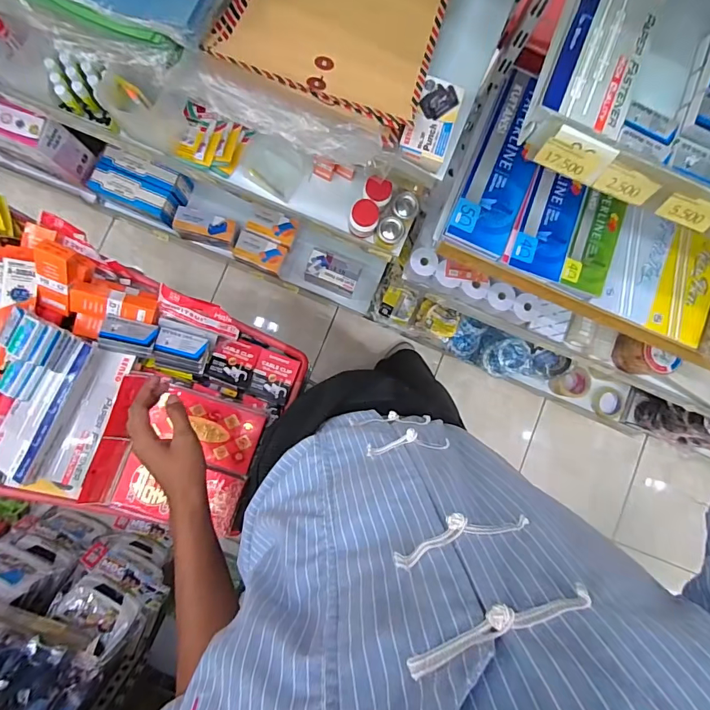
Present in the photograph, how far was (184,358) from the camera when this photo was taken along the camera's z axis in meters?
0.625

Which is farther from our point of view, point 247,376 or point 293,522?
point 247,376

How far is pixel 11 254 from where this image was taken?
1.782 ft

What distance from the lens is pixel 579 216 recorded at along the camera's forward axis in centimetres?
72.2

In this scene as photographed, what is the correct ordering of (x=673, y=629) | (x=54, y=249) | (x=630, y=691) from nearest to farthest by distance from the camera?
(x=630, y=691) → (x=673, y=629) → (x=54, y=249)

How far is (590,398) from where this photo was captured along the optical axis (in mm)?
1435

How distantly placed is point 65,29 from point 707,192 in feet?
2.299

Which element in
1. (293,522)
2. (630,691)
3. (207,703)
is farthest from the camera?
(293,522)

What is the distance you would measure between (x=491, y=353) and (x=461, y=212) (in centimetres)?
69.0

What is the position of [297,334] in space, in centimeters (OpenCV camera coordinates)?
(-20.1, -7.2, 148.8)

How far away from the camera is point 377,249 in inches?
35.56

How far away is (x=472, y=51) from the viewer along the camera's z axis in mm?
587

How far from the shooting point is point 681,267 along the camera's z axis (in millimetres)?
761

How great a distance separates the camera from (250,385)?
0.673 m

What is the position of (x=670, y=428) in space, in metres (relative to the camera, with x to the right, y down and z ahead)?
(0.984, 0.230, 1.325)

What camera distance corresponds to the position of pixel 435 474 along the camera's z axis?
339mm

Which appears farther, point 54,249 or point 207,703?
point 54,249

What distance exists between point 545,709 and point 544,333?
3.194 ft

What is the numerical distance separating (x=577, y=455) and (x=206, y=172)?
5.015 feet

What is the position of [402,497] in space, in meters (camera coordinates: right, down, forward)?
(0.036, 0.109, 0.324)

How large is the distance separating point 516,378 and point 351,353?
1.805ft

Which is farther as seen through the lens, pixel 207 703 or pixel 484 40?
pixel 484 40

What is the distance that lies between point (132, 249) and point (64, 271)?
1017mm
